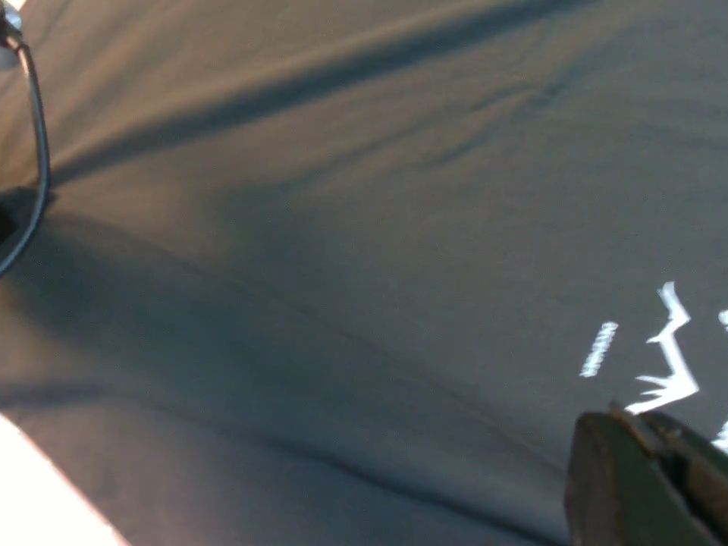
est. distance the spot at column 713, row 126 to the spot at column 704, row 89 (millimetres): 24
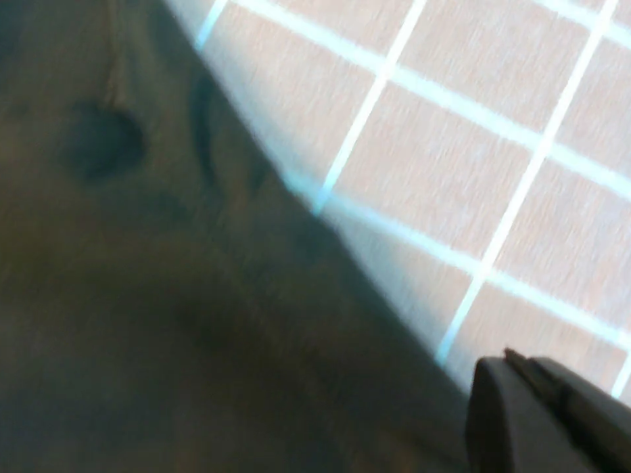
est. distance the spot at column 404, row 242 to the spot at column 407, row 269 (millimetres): 8
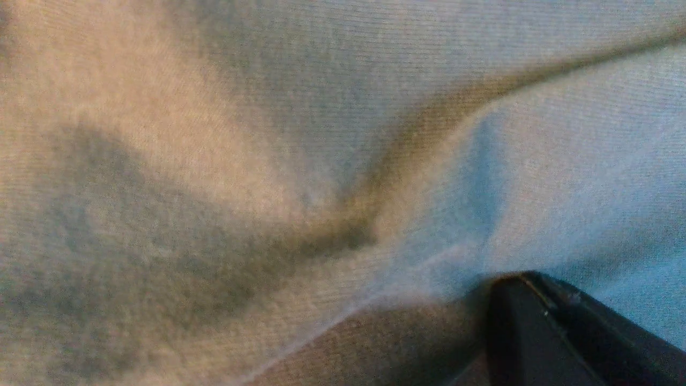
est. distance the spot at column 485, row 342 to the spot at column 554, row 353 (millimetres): 26
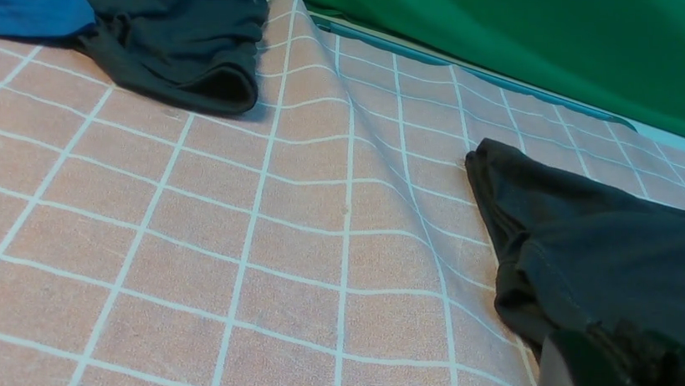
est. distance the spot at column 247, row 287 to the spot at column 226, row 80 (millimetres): 161
